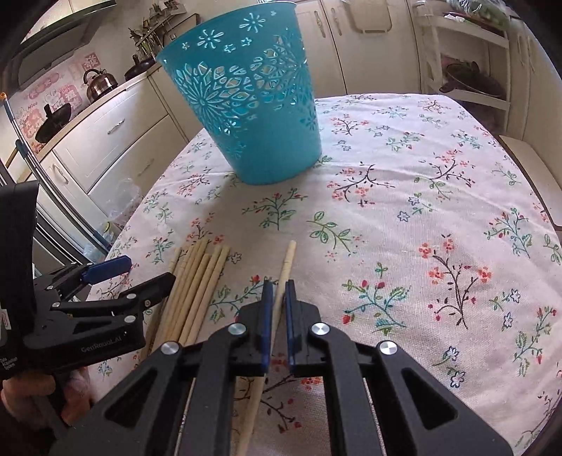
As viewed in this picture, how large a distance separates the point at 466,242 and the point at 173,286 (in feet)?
0.73

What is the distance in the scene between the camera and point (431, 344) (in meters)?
0.08

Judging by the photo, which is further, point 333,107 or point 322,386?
point 333,107

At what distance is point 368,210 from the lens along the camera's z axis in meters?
0.15

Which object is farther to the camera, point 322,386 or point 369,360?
point 322,386

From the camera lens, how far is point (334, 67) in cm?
74.2

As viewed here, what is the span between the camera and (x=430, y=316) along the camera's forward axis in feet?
0.29

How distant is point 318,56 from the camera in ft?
2.35

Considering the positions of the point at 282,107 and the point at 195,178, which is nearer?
the point at 282,107

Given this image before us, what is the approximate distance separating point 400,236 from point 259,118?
0.442 ft

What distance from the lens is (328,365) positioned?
62mm

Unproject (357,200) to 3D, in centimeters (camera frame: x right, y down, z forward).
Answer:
(5.9, -2.7, 16.0)

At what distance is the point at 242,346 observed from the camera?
7.4 cm

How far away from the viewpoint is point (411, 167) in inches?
6.41

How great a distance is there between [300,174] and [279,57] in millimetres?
112

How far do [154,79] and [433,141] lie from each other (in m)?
1.53

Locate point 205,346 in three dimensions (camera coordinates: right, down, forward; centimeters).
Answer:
(-2.7, 4.0, 6.7)
